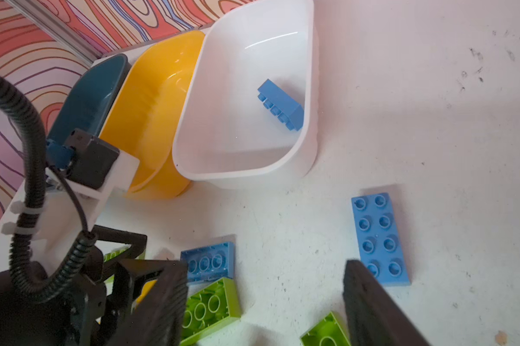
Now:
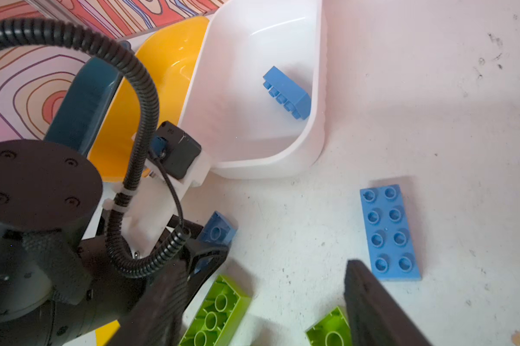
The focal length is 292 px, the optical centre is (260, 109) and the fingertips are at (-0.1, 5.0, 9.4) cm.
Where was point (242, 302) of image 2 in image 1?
[236, 308]
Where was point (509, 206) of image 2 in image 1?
[491, 211]
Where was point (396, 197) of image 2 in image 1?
[385, 205]
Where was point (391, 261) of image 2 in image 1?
[381, 267]
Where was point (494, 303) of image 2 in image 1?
[478, 305]
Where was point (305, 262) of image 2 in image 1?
[299, 270]
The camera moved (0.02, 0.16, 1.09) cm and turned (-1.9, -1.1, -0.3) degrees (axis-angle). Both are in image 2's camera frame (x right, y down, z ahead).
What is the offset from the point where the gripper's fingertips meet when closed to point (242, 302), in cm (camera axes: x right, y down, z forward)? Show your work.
Match in image 1: (236, 308)
Lens distortion: small
Corrected for the turn = (236, 308) rotated by (1.9, 1.1, 0.3) degrees = (241, 294)
Parallax in y = 294 - 302 = -8 px, too small to triangulate
Depth ~ 25.5 cm
Right of the camera ~ -1.5 cm
Down from the camera ~ 15.8 cm
From the fingertips = (right, down, depth) - fingertips = (-1.5, 15.8, 25.5) - (-0.1, 5.0, 9.4) = (-1.4, 10.8, 16.1) cm
Would closing now pinch that exact spot? no
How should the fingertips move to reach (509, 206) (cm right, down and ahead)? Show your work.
Match in image 1: (491, 211)
Lens distortion: small
Corrected for the turn = (491, 211) rotated by (1.9, 1.1, 0.3) degrees = (497, 203)
Parallax in x = 497 - 509 = -12 px
Pixels from centre = 497 - 260 = 237 px
Depth = (focal length * move right - pixels from centre * move ahead) / parallax = (292 * 0.02 - 237 * 1.09) / (-12) = (5.84 - 258.33) / (-12) = -252.49 / (-12) = 21.0 cm
Right of the camera ~ 18.1 cm
Down from the camera ~ 6.5 cm
From the fingertips = (right, down, depth) - fingertips = (18.1, 6.5, 21.0) - (-0.1, 5.0, 9.4) = (18.2, 1.5, 11.6) cm
Would closing now pinch that exact spot? no
